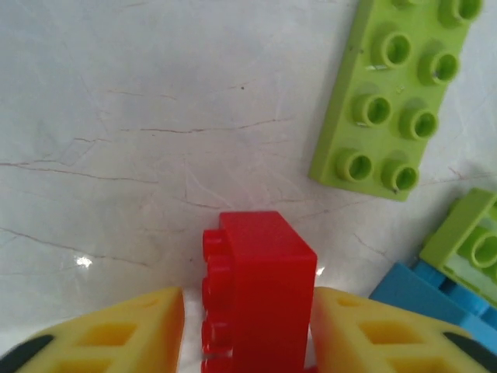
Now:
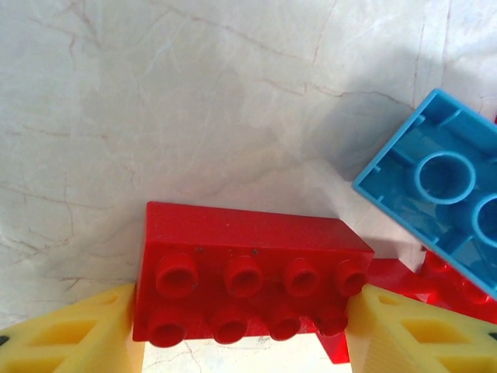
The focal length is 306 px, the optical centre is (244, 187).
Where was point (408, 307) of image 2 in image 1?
on the gripper
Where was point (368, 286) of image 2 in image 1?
on the gripper
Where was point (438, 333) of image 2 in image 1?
on the gripper
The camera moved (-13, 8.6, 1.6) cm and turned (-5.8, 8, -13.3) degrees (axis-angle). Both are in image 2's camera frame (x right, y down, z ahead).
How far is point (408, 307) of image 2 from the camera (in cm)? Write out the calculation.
In image 1: it moves with the camera, so can't triangulate
Depth ≈ 7.4 cm
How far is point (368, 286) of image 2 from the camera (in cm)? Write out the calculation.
In image 1: it moves with the camera, so can't triangulate
Depth ≈ 8.6 cm
